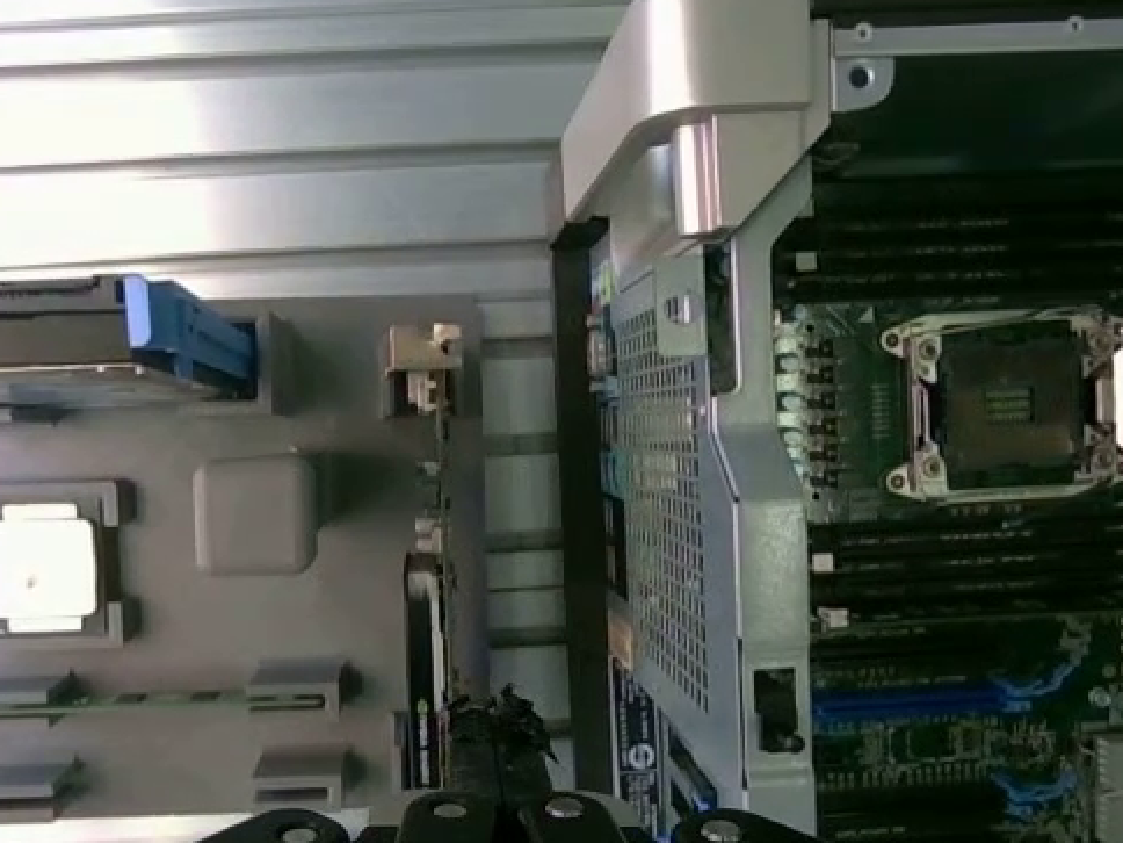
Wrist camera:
Quick check: width of the CPU socket @ (1012, 412)? Measure in centimeters. Round it. Reply in plain English.
To fit around the CPU socket @ (1012, 412), the fingers should spread 8 cm.

How far back from the lens is the CPU socket @ (1012, 412)? Measure in centimeters. Round it. Reply in plain English.
The distance between the lens and the CPU socket @ (1012, 412) is 36 cm.

